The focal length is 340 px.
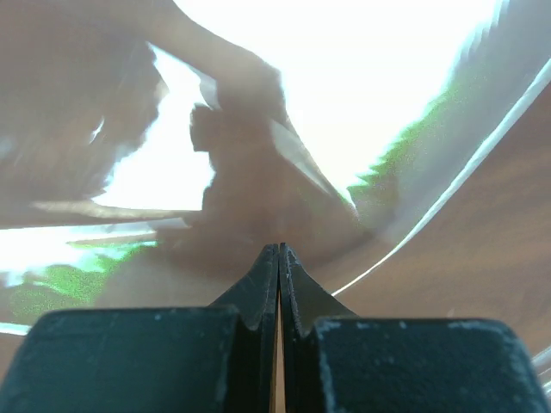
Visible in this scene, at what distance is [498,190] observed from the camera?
6.76 inches

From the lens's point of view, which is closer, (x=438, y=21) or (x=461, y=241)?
(x=438, y=21)

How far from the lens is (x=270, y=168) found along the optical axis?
6.38 inches

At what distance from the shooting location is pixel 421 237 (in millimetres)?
178

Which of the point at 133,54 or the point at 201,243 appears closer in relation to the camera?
the point at 133,54

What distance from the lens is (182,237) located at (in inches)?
6.73

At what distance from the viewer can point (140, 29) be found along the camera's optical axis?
0.14 m

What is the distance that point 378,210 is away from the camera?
0.564 feet

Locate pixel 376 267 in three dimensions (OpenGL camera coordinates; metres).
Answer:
(0.051, -0.030, -0.182)

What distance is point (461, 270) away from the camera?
0.609 ft

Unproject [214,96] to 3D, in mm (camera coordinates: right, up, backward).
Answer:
(-30, 51, -151)

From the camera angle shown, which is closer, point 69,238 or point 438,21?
point 438,21

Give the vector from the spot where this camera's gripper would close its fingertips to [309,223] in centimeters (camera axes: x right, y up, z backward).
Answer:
(1.5, 1.2, -2.3)

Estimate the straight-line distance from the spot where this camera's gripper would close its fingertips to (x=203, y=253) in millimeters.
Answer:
46

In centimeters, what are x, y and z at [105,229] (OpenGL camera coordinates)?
(-8.8, -0.9, -16.8)

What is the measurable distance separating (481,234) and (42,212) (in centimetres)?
22.4

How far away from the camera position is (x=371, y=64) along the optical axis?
0.491 feet

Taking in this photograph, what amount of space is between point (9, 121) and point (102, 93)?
0.146 ft

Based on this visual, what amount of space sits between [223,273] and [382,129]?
0.353ft

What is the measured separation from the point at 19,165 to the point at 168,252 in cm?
7.9

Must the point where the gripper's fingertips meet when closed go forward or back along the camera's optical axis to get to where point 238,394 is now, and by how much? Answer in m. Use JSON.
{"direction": "back", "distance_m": 0.108}

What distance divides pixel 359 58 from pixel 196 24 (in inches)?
2.80

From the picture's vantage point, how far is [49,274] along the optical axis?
174mm

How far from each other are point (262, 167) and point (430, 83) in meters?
0.09

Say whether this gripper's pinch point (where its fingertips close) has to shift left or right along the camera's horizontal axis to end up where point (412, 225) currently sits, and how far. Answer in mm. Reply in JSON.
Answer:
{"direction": "right", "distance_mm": 69}
